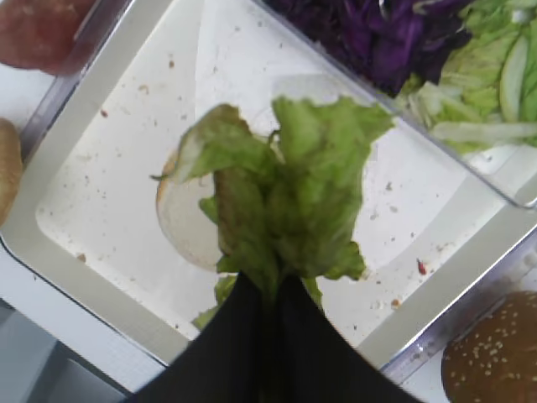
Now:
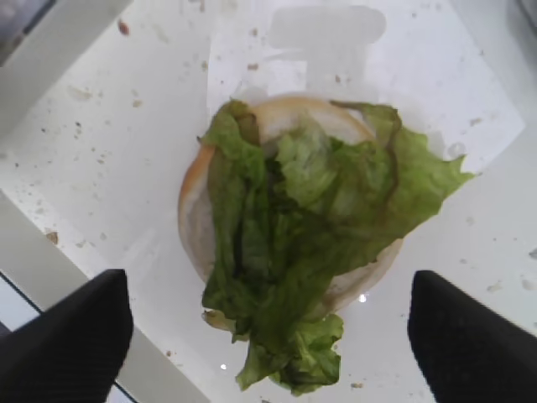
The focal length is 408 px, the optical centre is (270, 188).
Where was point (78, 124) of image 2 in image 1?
[86, 177]
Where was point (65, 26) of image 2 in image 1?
[70, 118]
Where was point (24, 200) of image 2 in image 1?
[59, 236]
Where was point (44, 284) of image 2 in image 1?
[80, 288]
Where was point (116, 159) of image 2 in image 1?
[113, 194]
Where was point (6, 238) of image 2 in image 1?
[51, 262]
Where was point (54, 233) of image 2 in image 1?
[82, 255]
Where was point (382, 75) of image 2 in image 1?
[257, 105]
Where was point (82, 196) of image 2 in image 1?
[96, 224]
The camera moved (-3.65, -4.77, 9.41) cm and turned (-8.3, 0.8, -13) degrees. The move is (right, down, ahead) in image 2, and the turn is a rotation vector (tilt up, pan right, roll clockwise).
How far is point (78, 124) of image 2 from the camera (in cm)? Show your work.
Same point in image 1: (86, 177)
Lens distortion: small
With the camera's turn undone = (86, 177) rotated by (8.3, -0.8, 13) degrees = (89, 74)
Shift in y = 74 - 124 = -50 px
Pixels from centre = 74 - 188 = -114 px
Depth = (focal length × move down - pixels from centre × move ahead) / shift = (408 × (-4.77) - (-114) × 9.41) / (-50) = (-1946.16 - (-1072.74)) / (-50) = -873.42 / (-50) = 17.5 cm
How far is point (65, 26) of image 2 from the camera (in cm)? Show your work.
Same point in image 1: (70, 118)
Lens distortion: small
With the camera's turn undone = (70, 118) rotated by (8.3, -0.8, 13) degrees = (83, 8)
Shift in x = 83 - 65 = 18 px
Pixels from centre = 83 - 270 = -187 px
Depth = (focal length × move right - pixels from centre × move ahead) / shift = (408 × (-3.65) - (-187) × 9.41) / 18 = (-1489.2 - (-1759.67)) / 18 = 270.47 / 18 = 15.0 cm
